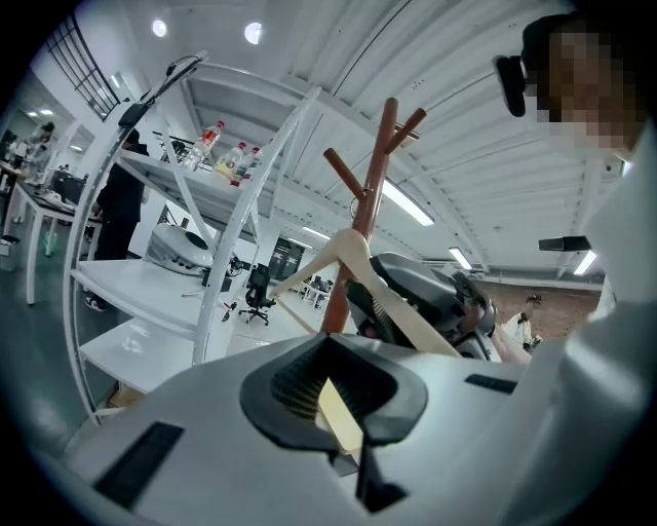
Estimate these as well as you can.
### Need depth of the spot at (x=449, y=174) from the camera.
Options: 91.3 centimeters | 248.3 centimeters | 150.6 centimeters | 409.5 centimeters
150.6 centimeters

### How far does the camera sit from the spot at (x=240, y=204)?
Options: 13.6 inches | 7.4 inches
13.6 inches

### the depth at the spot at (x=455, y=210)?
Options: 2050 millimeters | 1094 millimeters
2050 millimeters

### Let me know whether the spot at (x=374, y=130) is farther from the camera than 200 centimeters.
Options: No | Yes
No

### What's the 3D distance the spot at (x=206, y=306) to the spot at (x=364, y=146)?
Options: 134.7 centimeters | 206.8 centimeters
206.8 centimeters

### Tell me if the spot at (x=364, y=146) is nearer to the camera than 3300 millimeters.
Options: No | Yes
Yes

